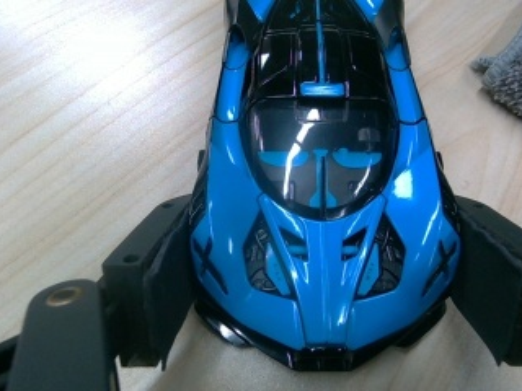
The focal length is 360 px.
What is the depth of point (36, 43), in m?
0.15
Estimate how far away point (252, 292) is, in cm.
7.4
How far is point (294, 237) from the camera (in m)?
0.08
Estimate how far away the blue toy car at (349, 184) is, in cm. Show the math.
Physical span ≈ 5.9 cm
Edge pixels: (196, 184), (447, 184)
Apparent span = 447 − 196 = 251 px
Distance from the camera = focal length × physical span ÷ apparent span = 360 × 5.9 ÷ 251 = 8.5 cm
